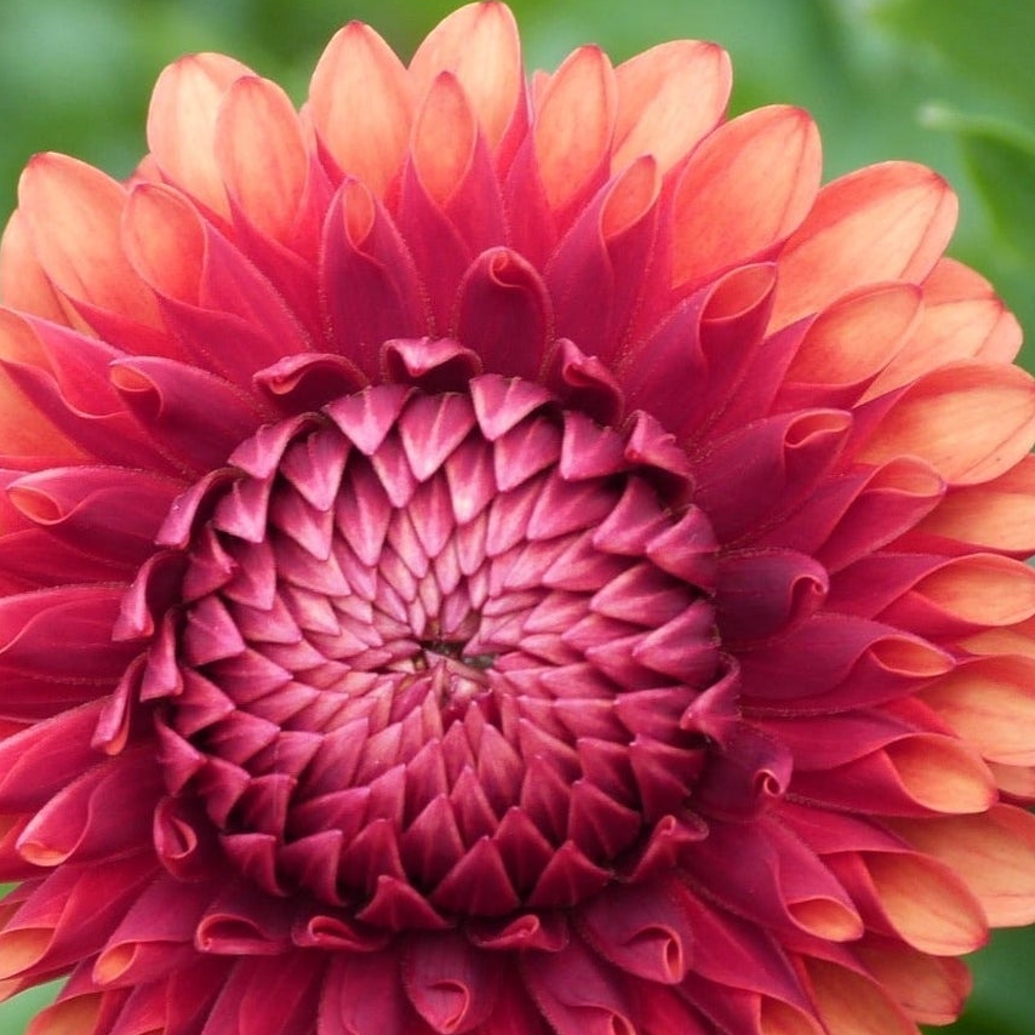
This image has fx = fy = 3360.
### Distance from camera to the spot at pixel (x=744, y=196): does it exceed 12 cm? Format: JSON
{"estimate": true}

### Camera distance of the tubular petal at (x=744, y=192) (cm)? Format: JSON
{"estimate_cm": 27.8}

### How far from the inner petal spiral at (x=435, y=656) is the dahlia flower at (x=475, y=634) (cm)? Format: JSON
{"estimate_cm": 0.4}

